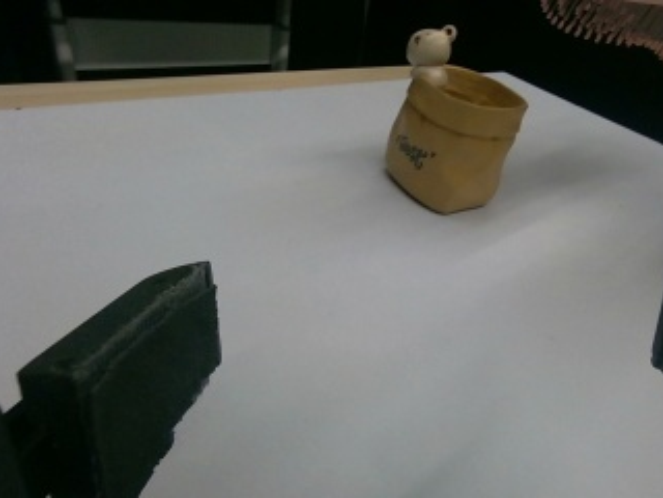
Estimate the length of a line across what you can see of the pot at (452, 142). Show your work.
Actual span: about 7.7 cm
Edges: (400, 110), (516, 133)
Span in pixels = sqrt((516 - 400)^2 + (133 - 110)^2) = 118 px
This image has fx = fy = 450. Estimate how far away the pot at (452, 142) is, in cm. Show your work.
Depth = focal length * actual span / span in pixels = 450 * 7.7 / 118 = 29.4 cm
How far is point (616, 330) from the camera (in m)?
0.25
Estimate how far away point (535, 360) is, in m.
0.22
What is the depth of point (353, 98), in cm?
44.5
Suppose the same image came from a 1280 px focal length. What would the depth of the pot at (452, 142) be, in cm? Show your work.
Depth = focal length * actual span / span in pixels = 1280 * 7.7 / 118 = 83.5 cm
